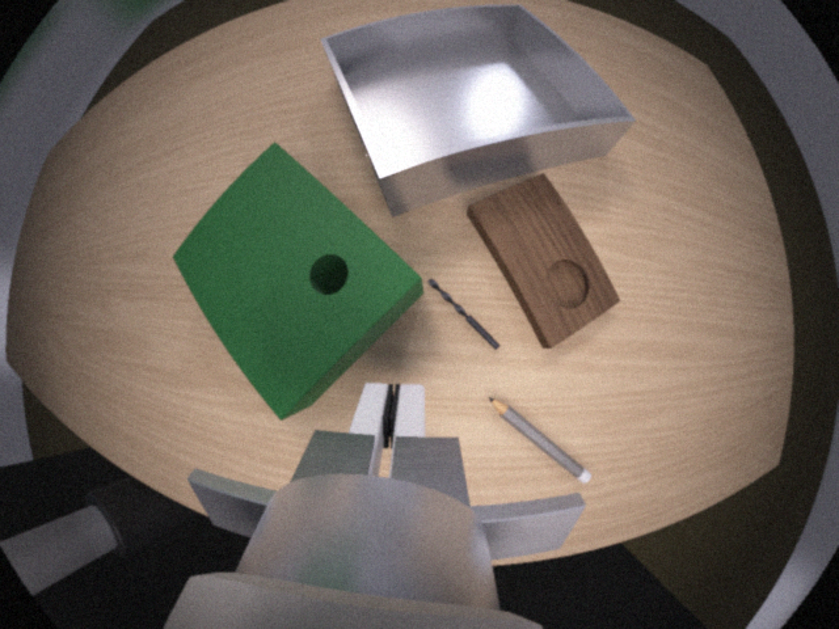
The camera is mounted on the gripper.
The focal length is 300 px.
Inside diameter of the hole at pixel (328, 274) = 2 centimeters
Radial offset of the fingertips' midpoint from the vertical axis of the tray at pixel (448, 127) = 21 centimeters
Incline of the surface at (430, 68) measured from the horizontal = 0°
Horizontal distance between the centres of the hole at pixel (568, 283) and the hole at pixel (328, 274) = 12 centimeters
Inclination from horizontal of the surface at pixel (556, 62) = 90°
